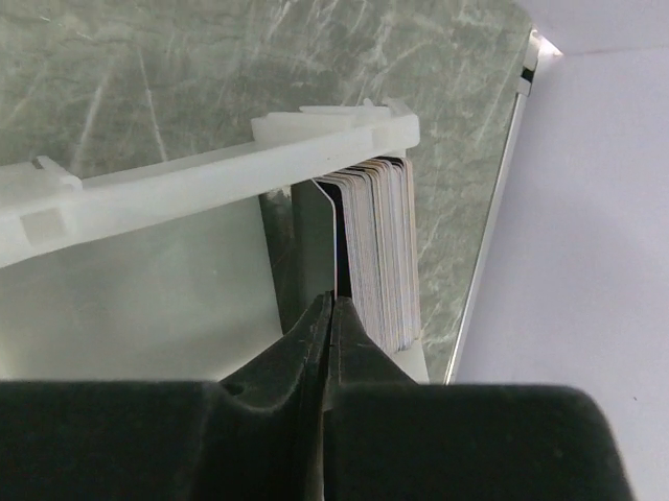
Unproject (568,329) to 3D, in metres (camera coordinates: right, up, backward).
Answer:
(0.167, -0.056, -0.317)

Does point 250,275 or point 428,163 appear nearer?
point 250,275

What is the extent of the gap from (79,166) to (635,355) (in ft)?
1.06

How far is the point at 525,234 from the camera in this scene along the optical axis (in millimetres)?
345

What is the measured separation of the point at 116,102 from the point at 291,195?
0.07m

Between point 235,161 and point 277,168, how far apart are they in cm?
1.2

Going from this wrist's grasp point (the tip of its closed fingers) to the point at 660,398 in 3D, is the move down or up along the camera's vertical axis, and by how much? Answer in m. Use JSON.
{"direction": "down", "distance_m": 0.073}

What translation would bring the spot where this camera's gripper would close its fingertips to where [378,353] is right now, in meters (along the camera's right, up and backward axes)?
(0.010, -0.003, 0.055)

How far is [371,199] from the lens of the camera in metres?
0.17

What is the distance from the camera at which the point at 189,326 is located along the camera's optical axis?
0.20 metres

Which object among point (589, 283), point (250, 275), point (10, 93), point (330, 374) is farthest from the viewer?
point (589, 283)

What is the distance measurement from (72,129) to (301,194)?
83 mm

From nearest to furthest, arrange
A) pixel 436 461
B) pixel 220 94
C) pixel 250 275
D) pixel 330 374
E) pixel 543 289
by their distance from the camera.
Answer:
pixel 436 461
pixel 330 374
pixel 220 94
pixel 250 275
pixel 543 289

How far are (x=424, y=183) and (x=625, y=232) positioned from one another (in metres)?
0.14

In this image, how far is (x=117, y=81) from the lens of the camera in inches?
6.36

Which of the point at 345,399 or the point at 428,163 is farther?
the point at 428,163

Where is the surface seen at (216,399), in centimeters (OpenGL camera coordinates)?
(-0.9, -1.1, -3.5)

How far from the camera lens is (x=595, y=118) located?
31.1cm

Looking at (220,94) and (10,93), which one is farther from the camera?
(220,94)

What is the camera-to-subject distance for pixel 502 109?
0.29 meters

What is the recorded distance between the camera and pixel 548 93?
333 mm

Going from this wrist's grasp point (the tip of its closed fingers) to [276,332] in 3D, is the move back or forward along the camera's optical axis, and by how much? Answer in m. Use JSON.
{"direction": "forward", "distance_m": 0.078}

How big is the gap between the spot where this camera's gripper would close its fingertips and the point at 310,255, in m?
0.04

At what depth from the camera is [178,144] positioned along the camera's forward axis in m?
0.18

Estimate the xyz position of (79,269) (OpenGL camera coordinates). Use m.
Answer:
(-0.093, -0.007, -0.168)

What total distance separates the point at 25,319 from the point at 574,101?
353mm

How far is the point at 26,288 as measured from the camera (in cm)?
16.0
